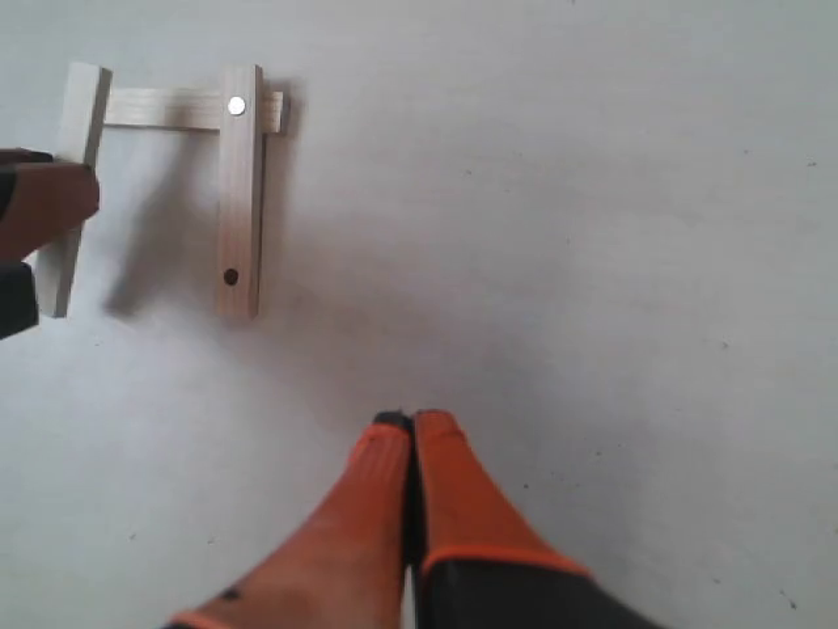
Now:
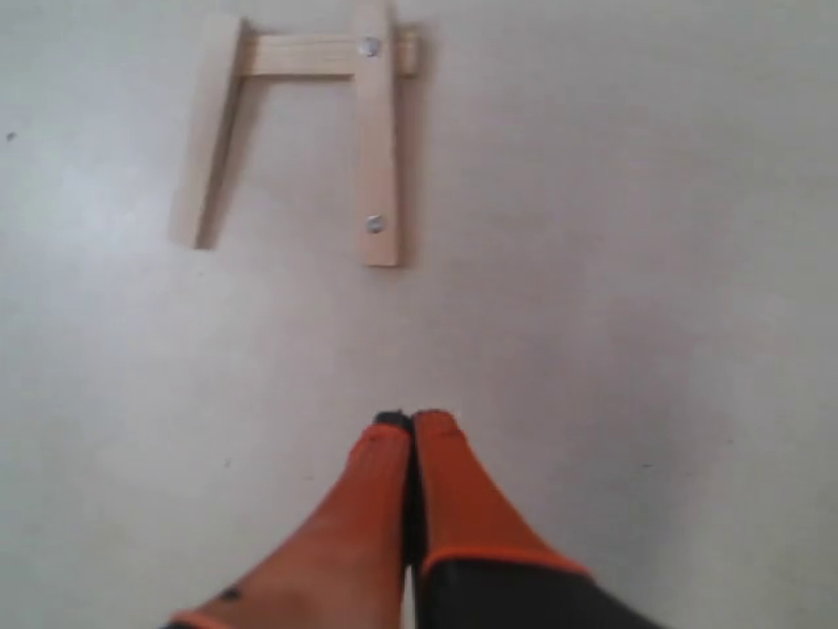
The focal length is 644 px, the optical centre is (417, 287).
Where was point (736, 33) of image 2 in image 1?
[557, 72]
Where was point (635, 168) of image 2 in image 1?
[483, 205]
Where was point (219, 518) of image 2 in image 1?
[126, 593]
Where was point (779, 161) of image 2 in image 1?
[608, 187]
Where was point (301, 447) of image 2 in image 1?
[200, 511]
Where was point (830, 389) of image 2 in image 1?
[678, 396]
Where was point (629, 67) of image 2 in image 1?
[467, 112]
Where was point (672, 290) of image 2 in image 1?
[528, 316]
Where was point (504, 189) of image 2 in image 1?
[368, 236]
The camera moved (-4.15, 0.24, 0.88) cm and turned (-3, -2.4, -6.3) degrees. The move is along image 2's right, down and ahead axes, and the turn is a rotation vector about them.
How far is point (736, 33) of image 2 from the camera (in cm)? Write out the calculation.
Match in image 1: (557, 72)
Lens distortion: small
Without the rotation = (557, 72) rotated by (3, 2.4, 6.3) degrees = (614, 50)
Shift in x = 614 - 736 = -122 px
Pixels from centre = 614 - 417 = 197 px
Depth = (focal length * move right - pixels from centre * move ahead) / shift = (644 * (-4.15) - 197 * 0.88) / (-122) = (-2672.6 - 173.36) / (-122) = -2845.96 / (-122) = 23.3 cm
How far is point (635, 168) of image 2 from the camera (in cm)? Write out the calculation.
Match in image 1: (483, 205)
Lens distortion: small
Without the rotation = (483, 205) rotated by (3, 2.4, 6.3) degrees = (522, 179)
Shift in x = 522 - 635 = -113 px
Pixels from centre = 522 - 417 = 105 px
Depth = (focal length * move right - pixels from centre * move ahead) / shift = (644 * (-4.15) - 105 * 0.88) / (-113) = (-2672.6 - 92.4) / (-113) = -2765 / (-113) = 24.5 cm
